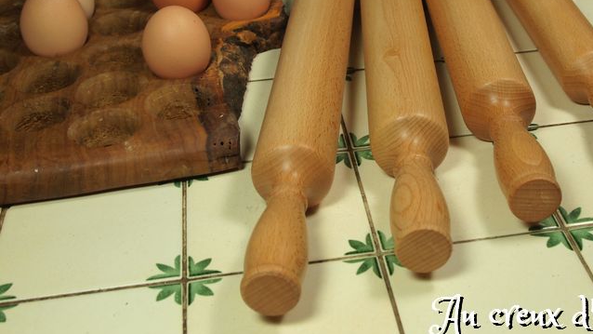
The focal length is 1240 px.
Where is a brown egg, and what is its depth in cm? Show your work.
Pixel: (176, 43)
Opposite edges: (163, 7), (189, 76)
Apparent span = √((189 − 163)² + (76 − 7)²) = 74 px
Real span ≈ 5.0 cm
Distance = focal length × real span / apparent span = 1240 × 5.0 / 74 = 83.8 cm
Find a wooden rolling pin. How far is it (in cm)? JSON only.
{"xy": [301, 122], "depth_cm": 76.9}
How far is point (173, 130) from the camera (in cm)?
81.0
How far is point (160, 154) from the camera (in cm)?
79.9
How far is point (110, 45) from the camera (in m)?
0.900
